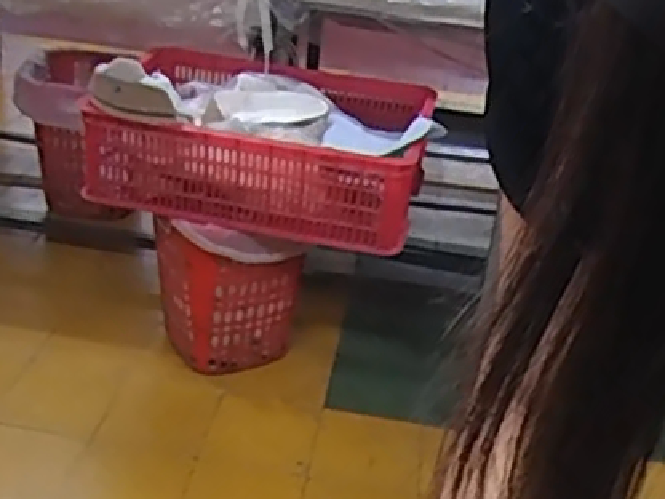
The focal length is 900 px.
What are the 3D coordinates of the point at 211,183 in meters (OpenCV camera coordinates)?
(-0.207, -0.114, 1.547)

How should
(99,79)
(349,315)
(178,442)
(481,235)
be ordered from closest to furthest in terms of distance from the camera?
1. (99,79)
2. (178,442)
3. (349,315)
4. (481,235)

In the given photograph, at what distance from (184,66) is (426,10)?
18.85 inches

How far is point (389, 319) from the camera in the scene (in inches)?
77.33

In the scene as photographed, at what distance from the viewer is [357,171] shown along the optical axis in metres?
1.499

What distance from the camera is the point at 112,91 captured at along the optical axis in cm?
143.7

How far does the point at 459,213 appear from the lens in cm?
255.9

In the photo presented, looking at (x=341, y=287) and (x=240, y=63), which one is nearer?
(x=240, y=63)

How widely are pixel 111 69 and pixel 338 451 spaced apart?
2.533ft

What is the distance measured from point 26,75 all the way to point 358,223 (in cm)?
98.2

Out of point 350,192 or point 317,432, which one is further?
point 317,432

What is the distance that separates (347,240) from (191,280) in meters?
0.305

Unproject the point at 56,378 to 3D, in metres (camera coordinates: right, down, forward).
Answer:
(-0.543, 0.253, 1.776)

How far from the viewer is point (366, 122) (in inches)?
69.06

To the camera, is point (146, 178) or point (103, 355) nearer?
point (146, 178)

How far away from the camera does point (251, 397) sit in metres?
1.750

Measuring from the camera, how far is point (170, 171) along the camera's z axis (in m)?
1.557

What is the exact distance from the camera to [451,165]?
274.6 centimetres

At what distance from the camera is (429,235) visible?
8.231ft

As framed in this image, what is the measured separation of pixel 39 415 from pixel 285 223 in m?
0.600

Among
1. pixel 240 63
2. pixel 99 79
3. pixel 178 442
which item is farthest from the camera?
pixel 240 63

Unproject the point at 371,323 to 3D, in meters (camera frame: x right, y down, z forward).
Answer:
(0.085, 0.162, 1.968)

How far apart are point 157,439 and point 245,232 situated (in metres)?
0.415
